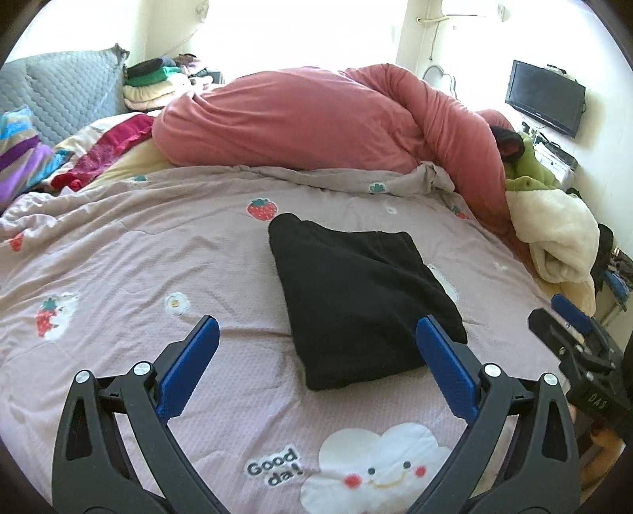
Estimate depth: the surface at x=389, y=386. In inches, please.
8.7
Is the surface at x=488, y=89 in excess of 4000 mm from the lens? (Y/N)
N
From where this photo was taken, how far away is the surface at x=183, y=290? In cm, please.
28.1
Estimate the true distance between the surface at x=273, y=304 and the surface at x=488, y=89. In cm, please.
275.5
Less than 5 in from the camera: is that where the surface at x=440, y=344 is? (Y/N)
Y
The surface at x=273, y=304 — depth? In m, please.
0.292
